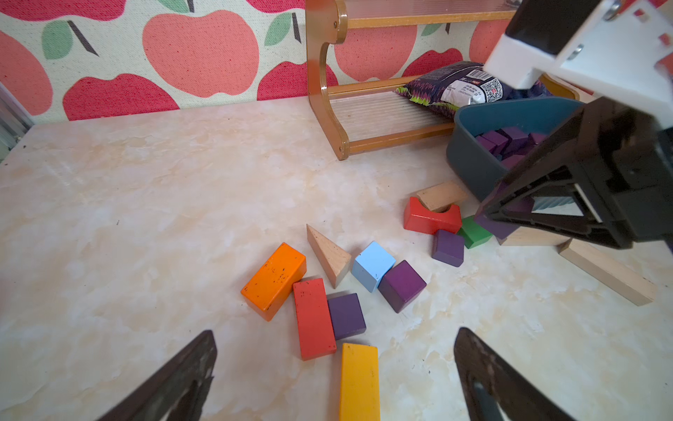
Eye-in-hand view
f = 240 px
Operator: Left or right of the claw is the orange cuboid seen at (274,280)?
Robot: left
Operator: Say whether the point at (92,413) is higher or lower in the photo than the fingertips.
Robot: lower
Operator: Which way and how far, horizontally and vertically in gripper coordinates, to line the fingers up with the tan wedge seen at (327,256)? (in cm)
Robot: left 0.5 centimetres and down 5.8 centimetres
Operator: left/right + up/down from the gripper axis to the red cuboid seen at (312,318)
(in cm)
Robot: left 1.7 centimetres and down 8.9 centimetres
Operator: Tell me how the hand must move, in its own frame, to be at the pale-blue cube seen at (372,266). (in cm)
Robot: right 3.9 centimetres, down 6.3 centimetres and forward 11.5 centimetres
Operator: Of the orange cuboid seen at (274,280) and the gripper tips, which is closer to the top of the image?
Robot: the orange cuboid seen at (274,280)
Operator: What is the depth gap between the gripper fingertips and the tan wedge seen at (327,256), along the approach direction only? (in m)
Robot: 0.123 metres
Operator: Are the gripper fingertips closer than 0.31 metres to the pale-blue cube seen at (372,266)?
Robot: yep
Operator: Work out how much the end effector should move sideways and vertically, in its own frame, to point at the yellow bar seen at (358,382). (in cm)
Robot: right 2.0 centimetres and down 10.7 centimetres
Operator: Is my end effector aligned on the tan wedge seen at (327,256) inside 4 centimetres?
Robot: nope
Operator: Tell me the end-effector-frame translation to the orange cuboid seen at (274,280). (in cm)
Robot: left 5.2 centimetres, down 6.5 centimetres and forward 9.9 centimetres
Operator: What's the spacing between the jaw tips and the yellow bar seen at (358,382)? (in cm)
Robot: 11.6 centimetres
